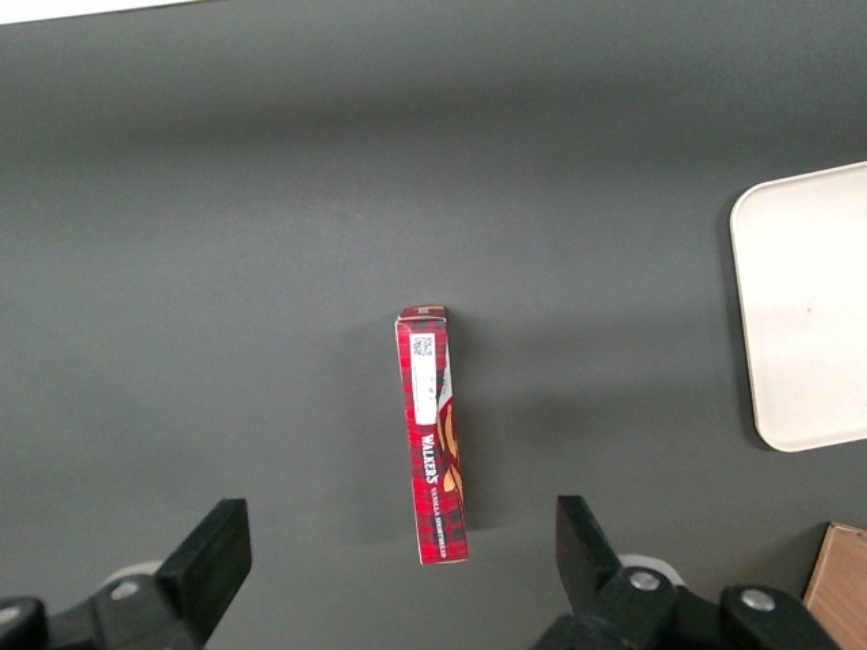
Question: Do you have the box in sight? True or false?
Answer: True

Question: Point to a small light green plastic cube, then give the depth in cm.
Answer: I don't see a small light green plastic cube.

